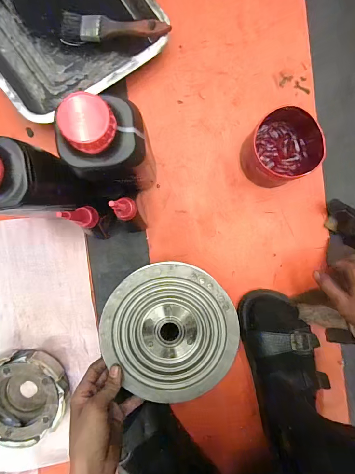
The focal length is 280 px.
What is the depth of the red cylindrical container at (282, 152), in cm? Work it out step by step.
Opposite edges: (240, 147), (325, 147)
True span parallel to the image plane ≈ 12.7 cm
Span in pixels = 325 − 240 = 85 px
Distance from the camera = focal length × true span ÷ span in pixels = 280 × 12.7 ÷ 85 = 41.8 cm
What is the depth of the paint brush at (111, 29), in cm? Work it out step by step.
Opposite edges: (61, 21), (170, 31)
True span parallel to the image plane ≈ 16.7 cm
Span in pixels = √((170 − 61)² + (31 − 21)²) = 109 px
Distance from the camera = focal length × true span ÷ span in pixels = 280 × 16.7 ÷ 109 = 42.9 cm
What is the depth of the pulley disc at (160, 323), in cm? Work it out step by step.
Opposite edges: (168, 261), (169, 404)
True span parallel to the image plane ≈ 19.1 cm
Span in pixels = √((169 − 168)² + (404 − 261)²) = 143 px
Distance from the camera = focal length × true span ÷ span in pixels = 280 × 19.1 ÷ 143 = 37.4 cm
